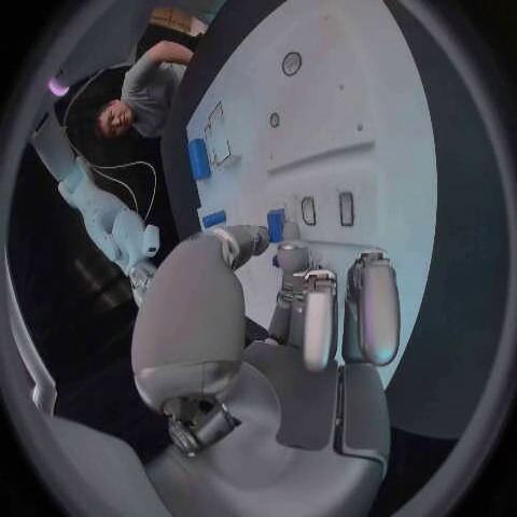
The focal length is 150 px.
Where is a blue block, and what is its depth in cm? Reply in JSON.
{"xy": [199, 164], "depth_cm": 23.1}
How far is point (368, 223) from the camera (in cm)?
9.9
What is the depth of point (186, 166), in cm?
33.9
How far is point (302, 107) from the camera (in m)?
0.10
